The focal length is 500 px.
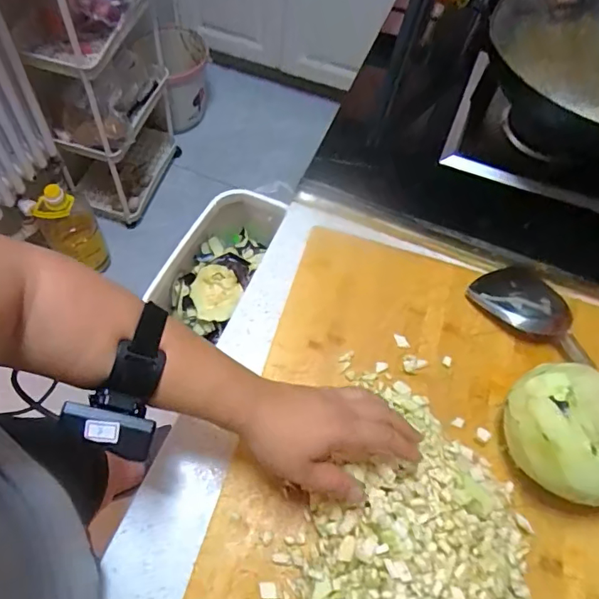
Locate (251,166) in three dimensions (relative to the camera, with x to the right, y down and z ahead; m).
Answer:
(-0.194, -0.496, 1.827)

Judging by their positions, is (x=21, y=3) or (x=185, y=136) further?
(x=185, y=136)

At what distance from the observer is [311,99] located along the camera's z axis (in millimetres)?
1864

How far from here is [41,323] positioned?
0.311 m

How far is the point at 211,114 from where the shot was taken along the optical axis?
1.712 metres

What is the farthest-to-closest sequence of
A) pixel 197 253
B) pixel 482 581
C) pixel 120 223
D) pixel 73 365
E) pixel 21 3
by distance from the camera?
1. pixel 120 223
2. pixel 21 3
3. pixel 197 253
4. pixel 482 581
5. pixel 73 365

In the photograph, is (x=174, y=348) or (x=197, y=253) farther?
(x=197, y=253)

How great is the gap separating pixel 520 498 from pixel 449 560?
0.339 ft

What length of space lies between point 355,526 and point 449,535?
0.254 feet

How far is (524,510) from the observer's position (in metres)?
0.512

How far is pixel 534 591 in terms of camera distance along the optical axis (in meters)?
0.492

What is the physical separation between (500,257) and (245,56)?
5.112 feet

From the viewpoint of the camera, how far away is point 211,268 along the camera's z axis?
71.3cm

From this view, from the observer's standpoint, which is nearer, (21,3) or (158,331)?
(158,331)

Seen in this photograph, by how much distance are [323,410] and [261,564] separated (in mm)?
164

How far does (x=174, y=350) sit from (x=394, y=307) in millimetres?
294

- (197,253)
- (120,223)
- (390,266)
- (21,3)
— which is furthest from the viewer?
(120,223)

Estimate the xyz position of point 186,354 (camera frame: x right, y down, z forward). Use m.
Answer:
(-0.091, 0.042, 0.382)

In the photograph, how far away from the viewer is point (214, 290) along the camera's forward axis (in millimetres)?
710

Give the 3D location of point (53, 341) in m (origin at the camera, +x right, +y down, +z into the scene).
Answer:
(-0.169, 0.029, 0.318)

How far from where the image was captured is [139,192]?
1.634 m

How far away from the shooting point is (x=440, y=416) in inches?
21.38

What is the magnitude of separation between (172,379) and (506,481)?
326mm
